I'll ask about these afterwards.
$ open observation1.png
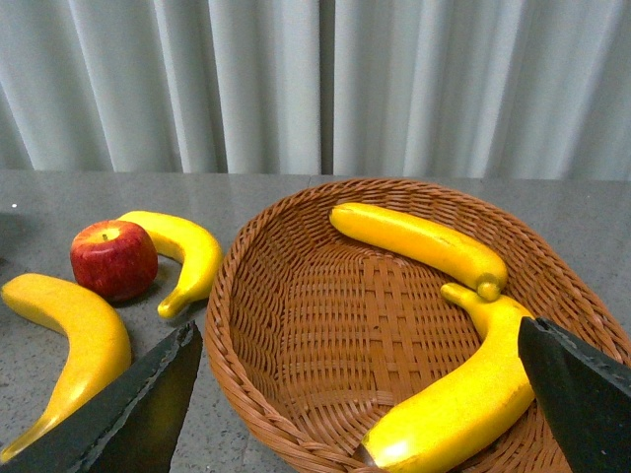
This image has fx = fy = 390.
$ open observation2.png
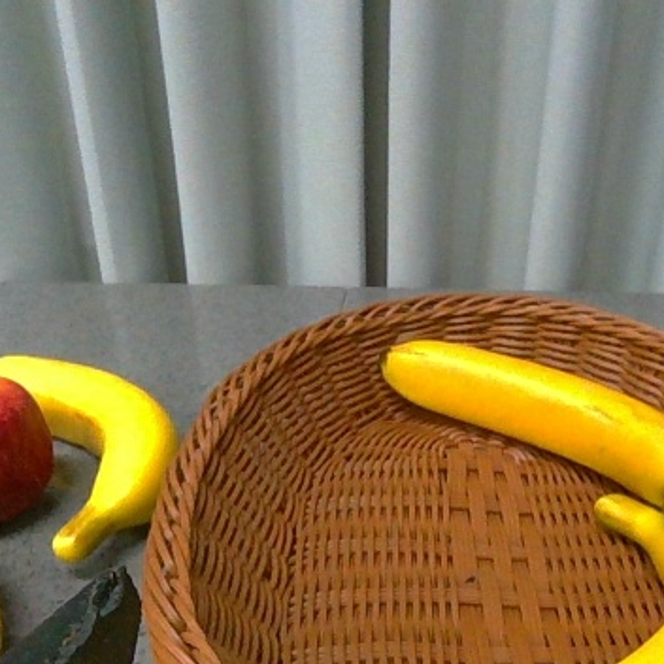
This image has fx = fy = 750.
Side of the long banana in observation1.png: left.
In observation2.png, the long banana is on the left.
